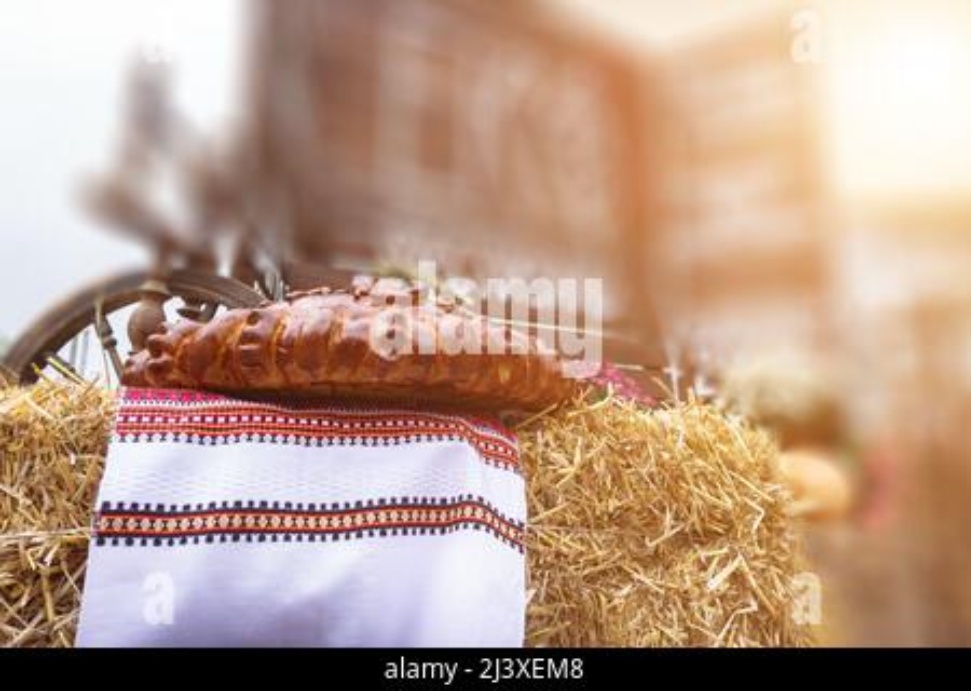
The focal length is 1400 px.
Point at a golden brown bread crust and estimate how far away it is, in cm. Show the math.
Position in the image: (352, 355)
Edge pixels: (137, 355), (559, 363)
Span in the image = sqrt((559 - 137)**2 + (363 - 355)**2) = 422 px
Real span ~ 34.7 cm
Distance = focal length * real span / span in the image = 1400 * 34.7 / 422 = 115.1 cm
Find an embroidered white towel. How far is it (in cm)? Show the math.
Position in the image: (303, 527)
Edge pixels: (96, 523), (523, 532)
Span in the image = sqrt((523 - 96)**2 + (532 - 523)**2) = 427 px
Real span ~ 34.3 cm
Distance = focal length * real span / span in the image = 1400 * 34.3 / 427 = 112.5 cm
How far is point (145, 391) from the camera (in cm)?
118.5
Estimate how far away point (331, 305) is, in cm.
115.9
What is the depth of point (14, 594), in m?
1.14
